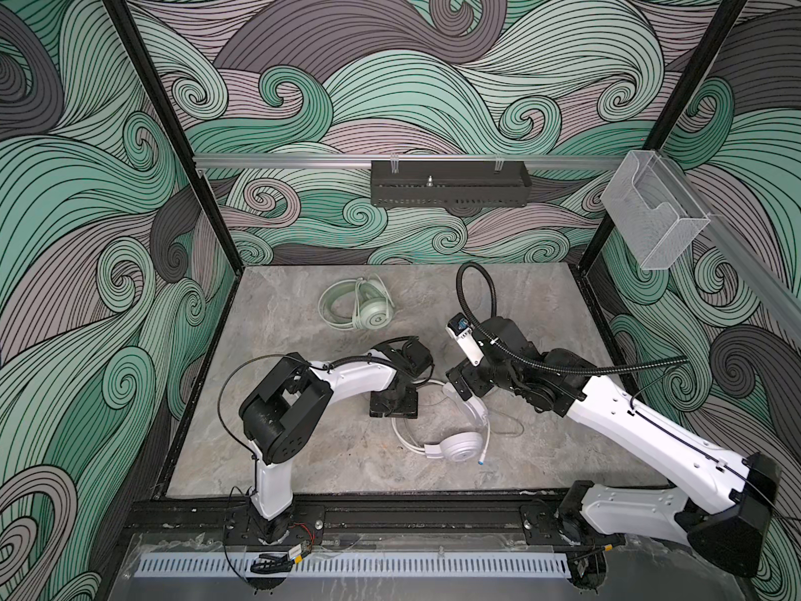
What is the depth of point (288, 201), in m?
1.105
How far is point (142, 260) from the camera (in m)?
0.820
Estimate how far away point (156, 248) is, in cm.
86.9
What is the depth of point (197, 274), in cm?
104.3
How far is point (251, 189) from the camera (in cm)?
106.6
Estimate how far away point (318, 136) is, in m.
0.953
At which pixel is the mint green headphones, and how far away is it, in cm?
(360, 304), 103.6 cm
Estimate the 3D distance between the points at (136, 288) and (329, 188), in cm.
55.3
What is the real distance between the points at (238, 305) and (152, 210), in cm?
37.7
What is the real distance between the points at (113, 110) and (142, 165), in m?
0.114
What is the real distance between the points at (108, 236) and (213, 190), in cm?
40.2
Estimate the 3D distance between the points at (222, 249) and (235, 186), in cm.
23.4
